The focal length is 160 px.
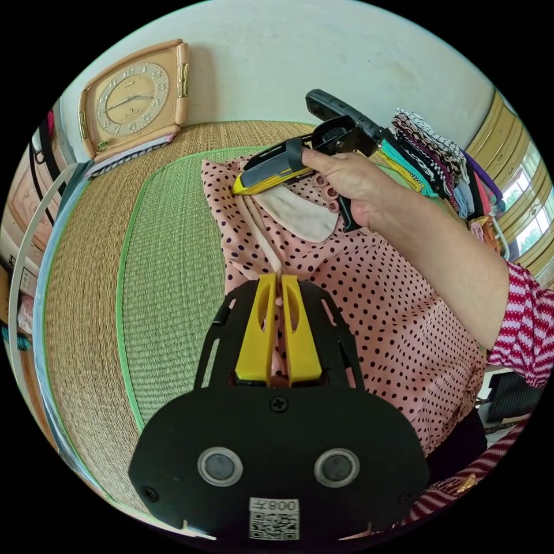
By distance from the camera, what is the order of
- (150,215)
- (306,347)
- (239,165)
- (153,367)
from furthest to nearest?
(239,165) > (150,215) > (153,367) > (306,347)

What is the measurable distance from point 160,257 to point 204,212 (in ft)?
0.329

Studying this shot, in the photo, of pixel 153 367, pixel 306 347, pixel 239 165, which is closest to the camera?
pixel 306 347

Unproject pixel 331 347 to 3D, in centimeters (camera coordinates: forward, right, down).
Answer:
(7.2, 2.5, 3.2)

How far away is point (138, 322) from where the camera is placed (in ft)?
0.506

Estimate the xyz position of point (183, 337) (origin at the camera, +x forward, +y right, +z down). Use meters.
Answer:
(0.163, -0.112, 0.066)

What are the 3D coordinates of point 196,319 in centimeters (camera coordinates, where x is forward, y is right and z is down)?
(17.4, -9.9, 4.6)

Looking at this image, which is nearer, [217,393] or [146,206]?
[217,393]

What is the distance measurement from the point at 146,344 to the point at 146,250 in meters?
0.137

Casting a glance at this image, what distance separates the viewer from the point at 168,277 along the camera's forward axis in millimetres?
185

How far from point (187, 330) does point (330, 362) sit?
0.168 metres

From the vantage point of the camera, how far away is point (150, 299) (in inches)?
6.64

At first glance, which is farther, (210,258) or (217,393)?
(210,258)

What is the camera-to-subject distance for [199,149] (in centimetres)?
31.1

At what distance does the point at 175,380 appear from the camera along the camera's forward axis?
142 mm

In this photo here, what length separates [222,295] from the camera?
192mm

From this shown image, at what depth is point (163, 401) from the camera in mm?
126

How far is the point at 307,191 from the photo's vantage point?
0.277 meters

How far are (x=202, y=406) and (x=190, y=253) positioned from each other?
0.205 m

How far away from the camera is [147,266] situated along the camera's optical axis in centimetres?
18.3

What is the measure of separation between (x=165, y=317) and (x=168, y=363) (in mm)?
56

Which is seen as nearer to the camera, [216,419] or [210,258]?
[216,419]

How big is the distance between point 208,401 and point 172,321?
0.523 feet
